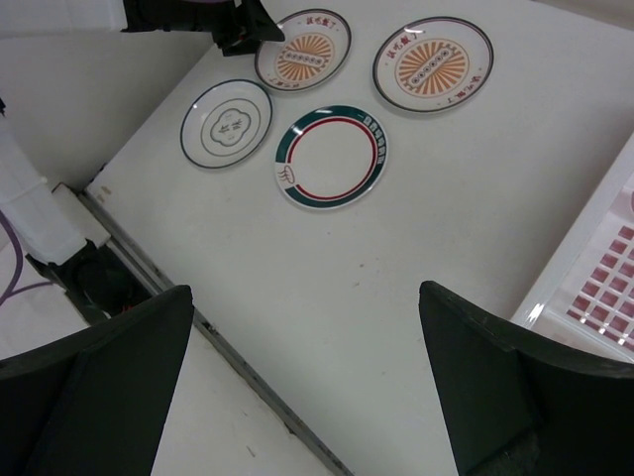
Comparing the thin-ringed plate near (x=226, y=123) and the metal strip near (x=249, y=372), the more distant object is the thin-ringed plate.
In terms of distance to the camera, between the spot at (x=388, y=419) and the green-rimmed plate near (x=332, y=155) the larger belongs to the green-rimmed plate near (x=332, y=155).
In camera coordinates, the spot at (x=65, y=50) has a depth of 0.645 metres.
